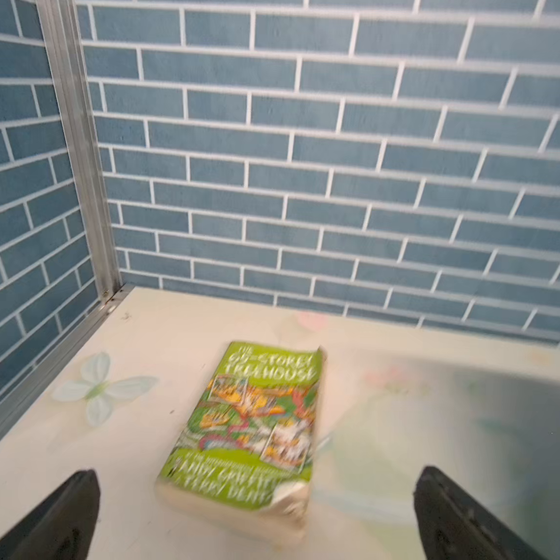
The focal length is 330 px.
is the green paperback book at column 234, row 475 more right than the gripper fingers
no

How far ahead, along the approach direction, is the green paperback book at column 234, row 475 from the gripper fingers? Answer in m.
0.120

